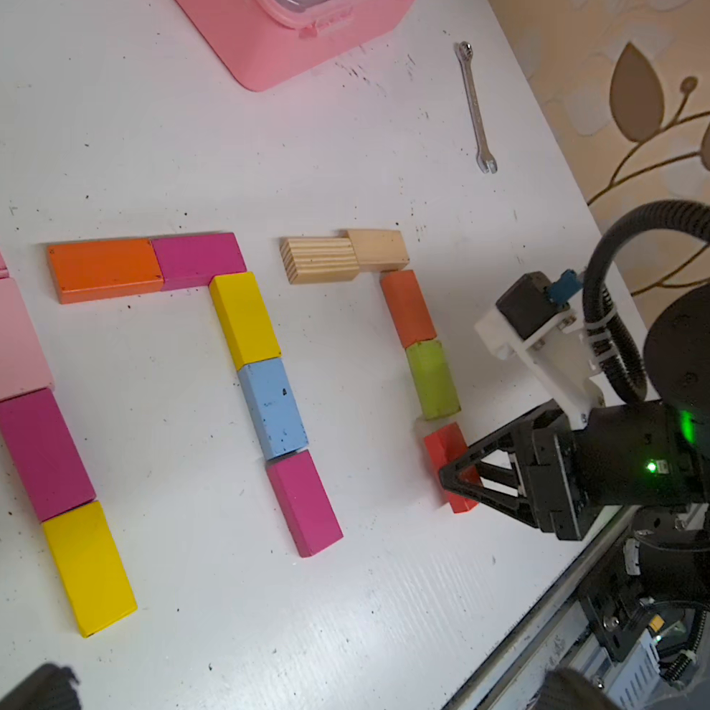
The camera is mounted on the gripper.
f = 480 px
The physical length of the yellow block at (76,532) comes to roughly 6 cm.
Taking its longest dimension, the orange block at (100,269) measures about 6 cm.
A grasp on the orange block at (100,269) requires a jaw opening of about 3 cm.
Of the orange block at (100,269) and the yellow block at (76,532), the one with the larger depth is the orange block.
